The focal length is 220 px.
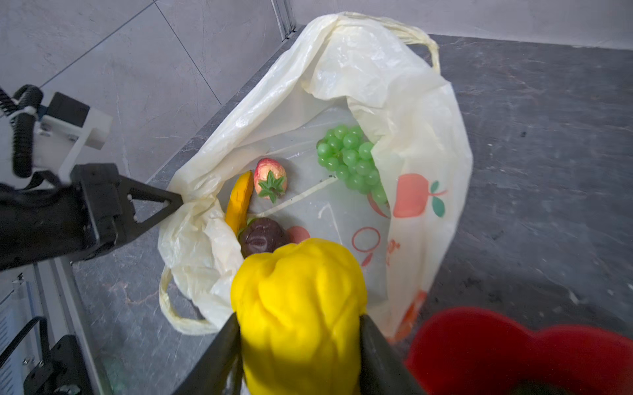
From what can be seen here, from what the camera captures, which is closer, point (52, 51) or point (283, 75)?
point (283, 75)

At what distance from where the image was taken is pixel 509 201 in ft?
0.797

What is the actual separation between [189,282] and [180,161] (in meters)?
0.292

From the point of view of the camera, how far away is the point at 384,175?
0.768ft

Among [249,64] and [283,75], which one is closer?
[283,75]

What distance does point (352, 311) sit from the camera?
78 mm

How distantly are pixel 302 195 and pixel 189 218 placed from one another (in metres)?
0.149

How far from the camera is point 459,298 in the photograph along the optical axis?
0.707 ft

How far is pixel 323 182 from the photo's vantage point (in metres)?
0.324

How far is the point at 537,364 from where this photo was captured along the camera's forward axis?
6.38 inches

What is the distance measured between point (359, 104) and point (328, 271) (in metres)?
0.155

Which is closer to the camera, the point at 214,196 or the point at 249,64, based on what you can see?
the point at 214,196

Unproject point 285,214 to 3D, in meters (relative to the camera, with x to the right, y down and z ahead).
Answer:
(-0.026, 0.024, 0.318)

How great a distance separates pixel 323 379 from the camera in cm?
6.9

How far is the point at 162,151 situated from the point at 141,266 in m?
0.279

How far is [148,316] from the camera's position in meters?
0.303

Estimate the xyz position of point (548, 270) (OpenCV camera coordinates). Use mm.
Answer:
(229, 64, 207)

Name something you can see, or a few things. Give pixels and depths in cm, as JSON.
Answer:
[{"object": "plastic bag", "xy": [394, 85], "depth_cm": 17.3}, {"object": "yellow knobbly fruit", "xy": [298, 291], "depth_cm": 7.6}, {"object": "red plate", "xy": [513, 355], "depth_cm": 16.6}]
